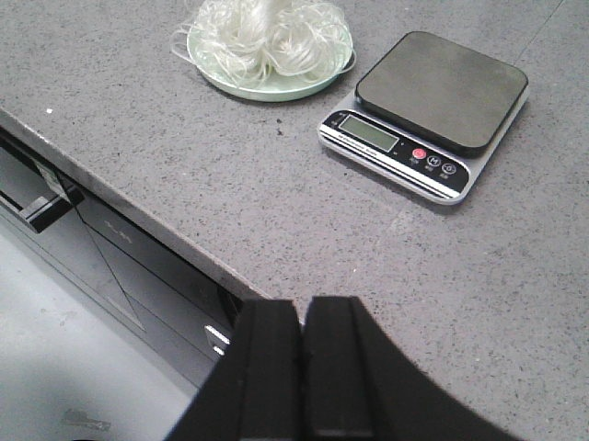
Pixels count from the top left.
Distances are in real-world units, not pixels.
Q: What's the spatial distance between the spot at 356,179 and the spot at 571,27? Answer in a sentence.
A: The Euclidean distance from the spot at 356,179 to the spot at 571,27 measures 410 millimetres.
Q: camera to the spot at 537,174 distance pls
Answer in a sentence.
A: Measured from the camera, the spot at 537,174 is 432 millimetres away.
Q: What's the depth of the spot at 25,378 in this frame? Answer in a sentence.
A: In camera coordinates, the spot at 25,378 has a depth of 1116 millimetres.
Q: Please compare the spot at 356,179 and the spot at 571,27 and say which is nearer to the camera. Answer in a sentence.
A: Between the spot at 571,27 and the spot at 356,179, the nearer to the camera turns out to be the spot at 356,179.
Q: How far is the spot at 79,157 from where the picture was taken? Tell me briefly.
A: The depth at the spot at 79,157 is 419 millimetres.
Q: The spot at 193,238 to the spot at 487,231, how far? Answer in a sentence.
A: The segment joining the spot at 193,238 and the spot at 487,231 has a length of 248 millimetres.
